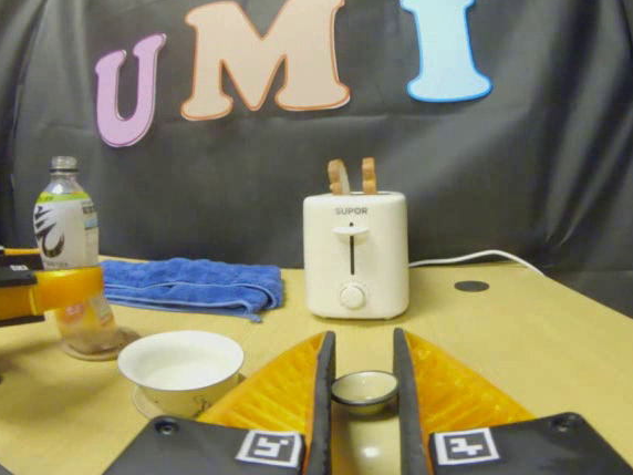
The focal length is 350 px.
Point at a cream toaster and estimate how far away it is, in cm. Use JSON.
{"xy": [355, 249], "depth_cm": 42.5}
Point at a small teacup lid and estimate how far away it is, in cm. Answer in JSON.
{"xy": [364, 389], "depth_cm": 11.0}
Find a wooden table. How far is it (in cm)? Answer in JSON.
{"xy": [600, 360], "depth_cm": 25.6}
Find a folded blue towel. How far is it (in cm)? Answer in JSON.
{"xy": [192, 285], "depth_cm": 46.9}
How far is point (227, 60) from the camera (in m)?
0.72
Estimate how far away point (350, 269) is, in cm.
42.6
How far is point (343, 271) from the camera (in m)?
0.43
